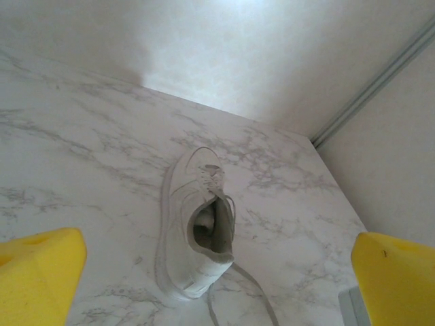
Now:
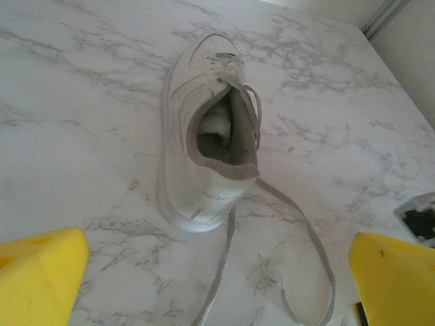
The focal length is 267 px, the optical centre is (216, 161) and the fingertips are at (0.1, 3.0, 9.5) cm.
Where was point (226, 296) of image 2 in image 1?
out of view
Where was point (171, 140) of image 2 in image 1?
[173, 230]
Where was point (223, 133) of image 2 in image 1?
[208, 226]
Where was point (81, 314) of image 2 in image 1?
out of view
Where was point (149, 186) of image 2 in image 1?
[150, 262]
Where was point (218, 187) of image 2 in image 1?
[208, 267]
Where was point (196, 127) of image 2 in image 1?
[193, 222]
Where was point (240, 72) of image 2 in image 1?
[222, 180]
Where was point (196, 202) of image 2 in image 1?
[190, 277]
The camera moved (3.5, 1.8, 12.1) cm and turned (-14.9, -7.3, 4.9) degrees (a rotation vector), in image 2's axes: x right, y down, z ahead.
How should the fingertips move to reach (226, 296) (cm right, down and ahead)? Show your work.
In image 1: out of view, so can't triangulate
Depth ~ 25.1 cm
Right of the camera = (x - centre x) * depth / focal length = (226 - 216) * 25.1 / 267 = 0.9 cm
Down from the camera = (y - centre y) * depth / focal length = (296 - 161) * 25.1 / 267 = 12.7 cm
From the fingertips = (right, down, depth) - fingertips = (0.9, 12.7, 25.1) - (0.1, 3.0, 9.5) = (0.8, 9.7, 15.6) cm
Between the fingers? no
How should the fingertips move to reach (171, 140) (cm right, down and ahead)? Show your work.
In image 1: (173, 230)
Lens distortion: small
Without the rotation = (173, 230) rotated by (14.9, 7.3, -4.9) degrees = (211, 161)
Parallax in x = 211 - 171 = 40 px
Pixels from centre = 211 - 216 = -5 px
Depth = (focal length * move right - pixels from centre * move ahead) / parallax = (267 * 3.5 - (-5) * 12.1) / 40 = (934.5 - (-60.5)) / 40 = 995 / 40 = 24.9 cm
Right of the camera = (x - centre x) * depth / focal length = (171 - 216) * 24.9 / 267 = -4.2 cm
Down from the camera = (y - centre y) * depth / focal length = (140 - 161) * 24.9 / 267 = -2.0 cm
From the fingertips = (right, down, depth) - fingertips = (-4.2, -2.0, 24.9) - (0.1, 3.0, 9.5) = (-4.3, -5.0, 15.4) cm
Between the fingers? no
